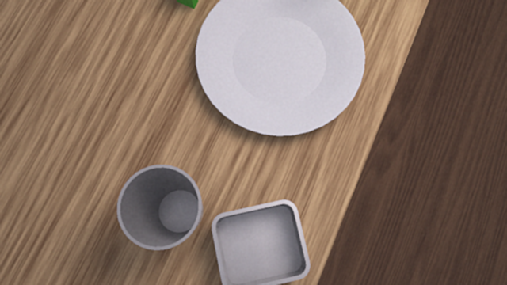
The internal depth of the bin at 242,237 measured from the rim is 0.04 meters.
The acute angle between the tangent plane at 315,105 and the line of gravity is 67°.
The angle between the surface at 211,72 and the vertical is 66°.
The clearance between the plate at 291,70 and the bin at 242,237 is 0.08 meters.
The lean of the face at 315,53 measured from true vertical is 90°.
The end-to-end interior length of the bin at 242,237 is 0.09 meters.
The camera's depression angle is 78°.
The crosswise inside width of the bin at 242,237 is 0.08 meters.
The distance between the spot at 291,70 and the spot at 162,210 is 0.24 meters.
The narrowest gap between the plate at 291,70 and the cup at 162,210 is 0.09 meters.
